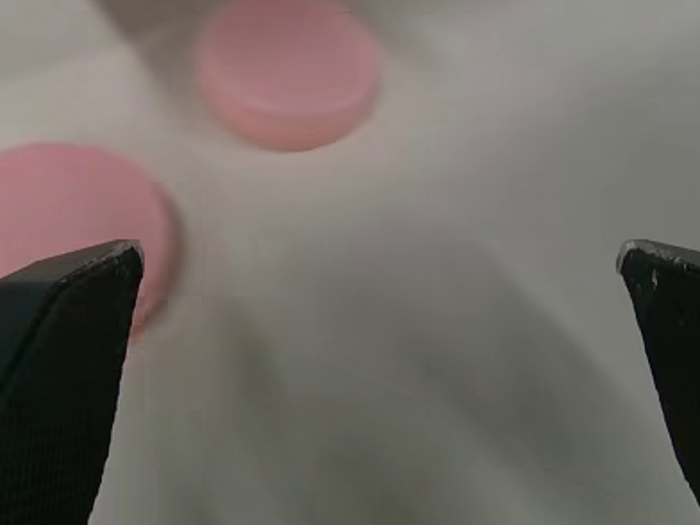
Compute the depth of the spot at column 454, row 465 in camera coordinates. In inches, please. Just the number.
6.3
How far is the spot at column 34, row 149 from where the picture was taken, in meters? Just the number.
0.176
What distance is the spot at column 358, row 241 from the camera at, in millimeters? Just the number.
193
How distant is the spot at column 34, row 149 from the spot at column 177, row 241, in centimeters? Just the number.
4.4
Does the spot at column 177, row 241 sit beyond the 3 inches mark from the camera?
yes
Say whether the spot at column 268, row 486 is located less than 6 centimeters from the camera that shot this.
no
